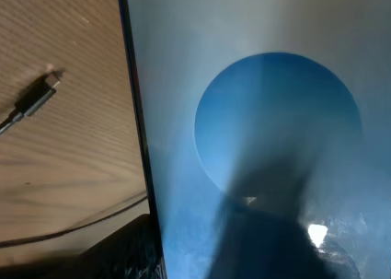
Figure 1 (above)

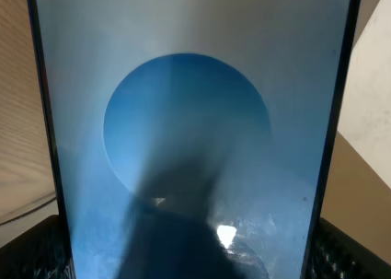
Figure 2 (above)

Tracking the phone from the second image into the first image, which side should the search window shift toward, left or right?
right

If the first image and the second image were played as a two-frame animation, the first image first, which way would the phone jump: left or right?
left

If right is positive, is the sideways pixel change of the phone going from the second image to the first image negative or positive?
positive

